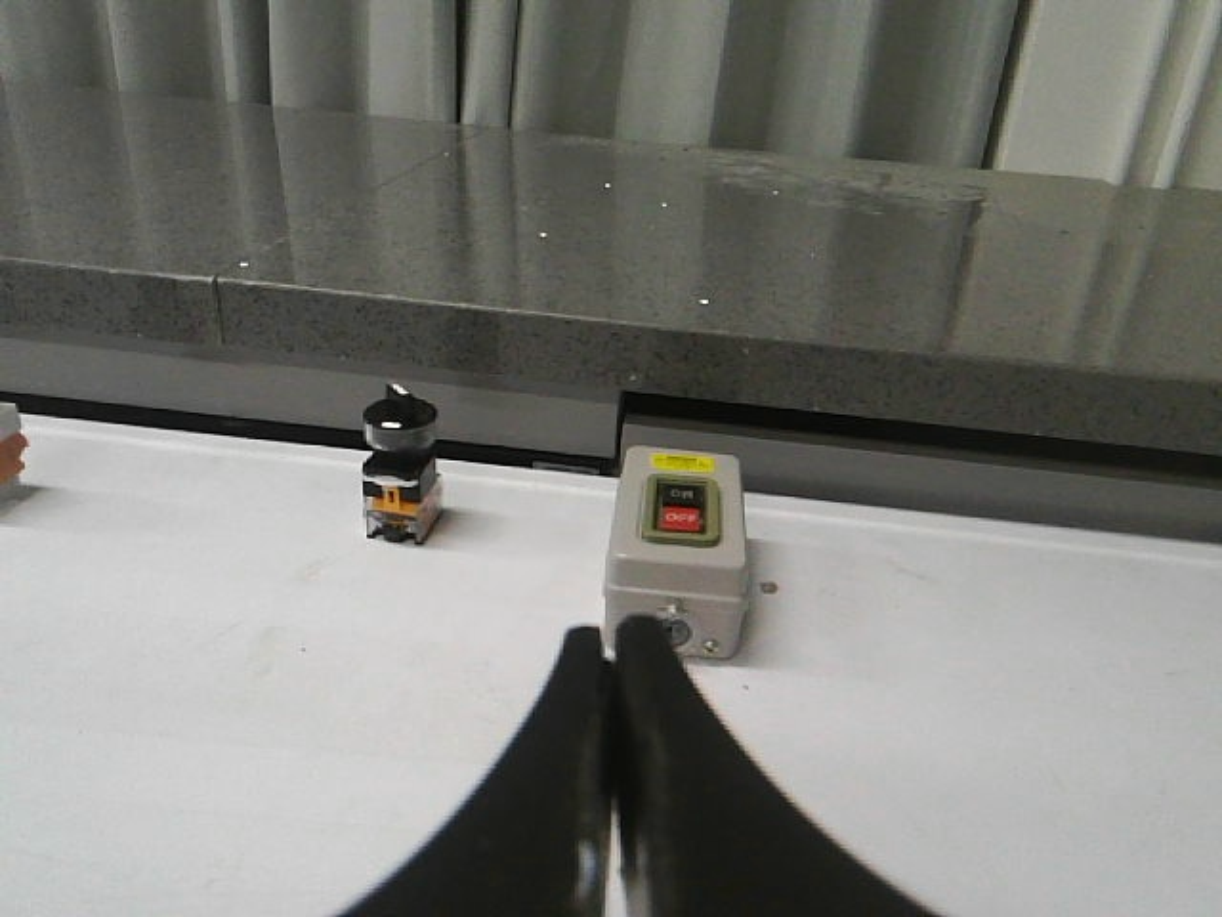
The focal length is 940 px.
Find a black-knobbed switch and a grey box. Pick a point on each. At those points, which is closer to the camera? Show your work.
Black-knobbed switch: pixel (400, 465), depth ≈ 44.3 cm
Grey box: pixel (674, 553), depth ≈ 38.1 cm
Compare the depths: 38.1 < 44.3
Closer: grey box
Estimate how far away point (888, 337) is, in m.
0.50
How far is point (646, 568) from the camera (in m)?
0.38
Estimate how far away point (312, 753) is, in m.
0.34
